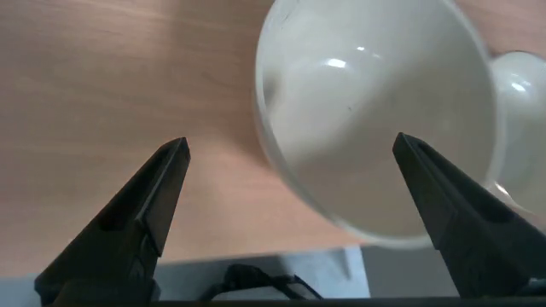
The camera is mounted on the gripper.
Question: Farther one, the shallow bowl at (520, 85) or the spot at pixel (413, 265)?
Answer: spot at pixel (413, 265)

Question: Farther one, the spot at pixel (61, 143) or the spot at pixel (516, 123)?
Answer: spot at pixel (516, 123)

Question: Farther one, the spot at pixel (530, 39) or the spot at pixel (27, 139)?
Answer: spot at pixel (530, 39)

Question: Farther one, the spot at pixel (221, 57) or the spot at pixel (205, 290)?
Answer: spot at pixel (205, 290)

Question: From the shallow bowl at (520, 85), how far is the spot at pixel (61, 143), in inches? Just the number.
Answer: 15

